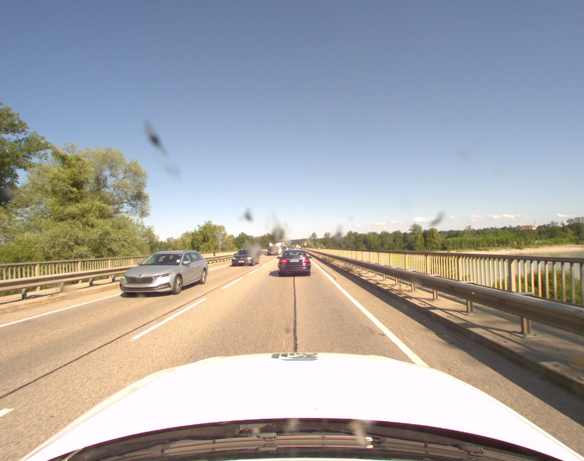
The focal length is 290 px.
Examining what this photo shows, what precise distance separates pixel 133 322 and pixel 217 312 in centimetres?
180

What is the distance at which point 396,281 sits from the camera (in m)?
9.45

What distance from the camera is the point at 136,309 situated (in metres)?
7.65

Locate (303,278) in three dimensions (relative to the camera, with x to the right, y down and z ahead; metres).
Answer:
(0.57, 2.39, 14.29)

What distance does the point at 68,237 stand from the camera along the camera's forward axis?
20393mm

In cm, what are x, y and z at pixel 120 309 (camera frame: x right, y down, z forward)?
(-461, 210, 760)

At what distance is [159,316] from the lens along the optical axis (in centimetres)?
663

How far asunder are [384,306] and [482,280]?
2320mm

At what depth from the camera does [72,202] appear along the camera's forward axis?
974 inches

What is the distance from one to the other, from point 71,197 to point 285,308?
25.3 m

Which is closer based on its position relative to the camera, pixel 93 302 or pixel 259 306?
pixel 259 306

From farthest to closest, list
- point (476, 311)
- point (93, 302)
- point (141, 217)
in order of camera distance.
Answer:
point (141, 217) → point (93, 302) → point (476, 311)

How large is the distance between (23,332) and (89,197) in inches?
1222

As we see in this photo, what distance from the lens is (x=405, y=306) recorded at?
6.92 meters

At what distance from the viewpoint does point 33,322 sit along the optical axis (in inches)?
250

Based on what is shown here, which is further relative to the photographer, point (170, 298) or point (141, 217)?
point (141, 217)

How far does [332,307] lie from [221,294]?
166 inches

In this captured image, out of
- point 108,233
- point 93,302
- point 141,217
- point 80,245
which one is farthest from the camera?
point 141,217

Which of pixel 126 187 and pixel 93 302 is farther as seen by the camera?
pixel 126 187

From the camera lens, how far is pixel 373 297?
8439 millimetres

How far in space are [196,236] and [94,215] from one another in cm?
1421

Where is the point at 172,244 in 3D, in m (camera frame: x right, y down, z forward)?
(-18.58, 2.20, 44.50)

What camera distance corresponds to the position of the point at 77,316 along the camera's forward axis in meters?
6.85
